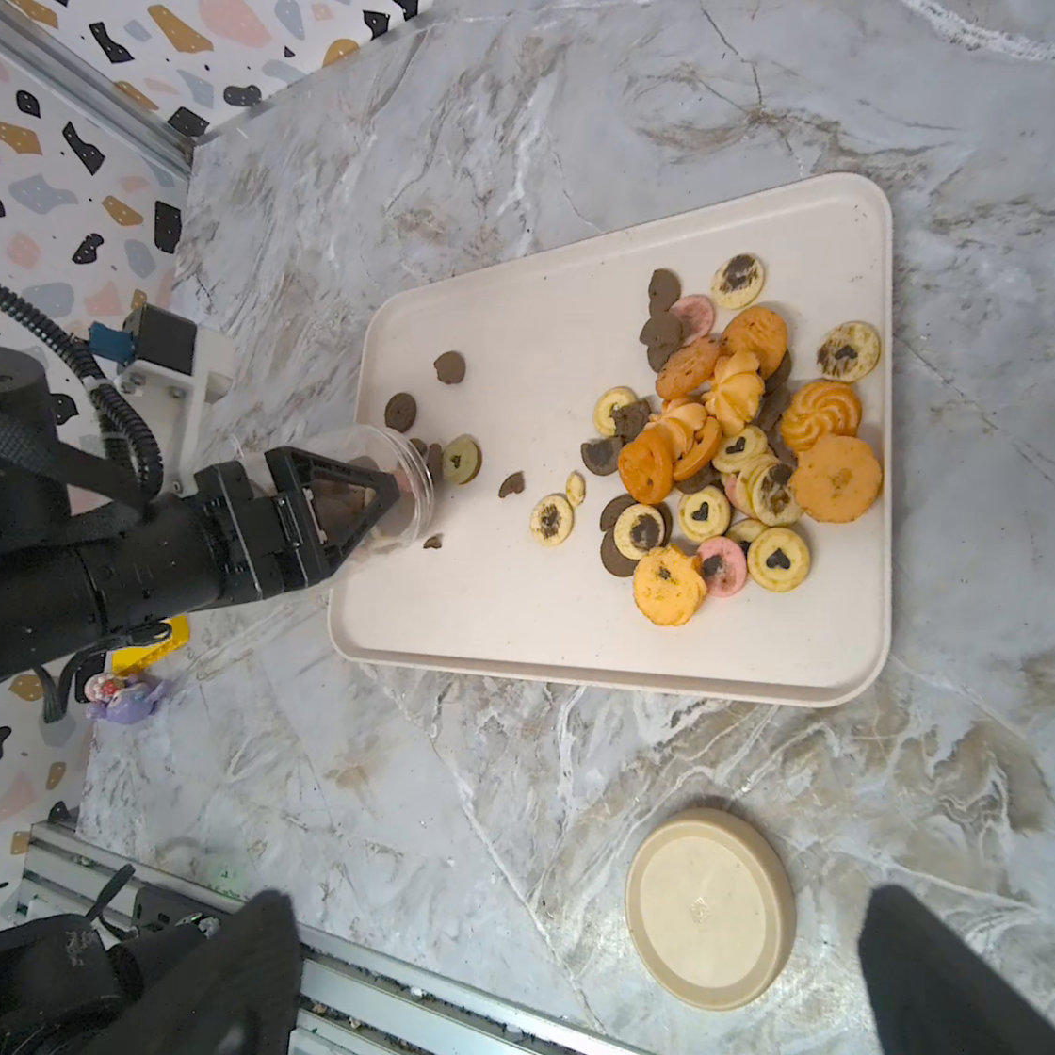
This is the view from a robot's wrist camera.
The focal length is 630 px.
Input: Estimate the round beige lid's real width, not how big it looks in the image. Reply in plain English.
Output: I'd say 8.4 cm.
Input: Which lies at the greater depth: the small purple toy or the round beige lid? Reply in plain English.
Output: The small purple toy is further away.
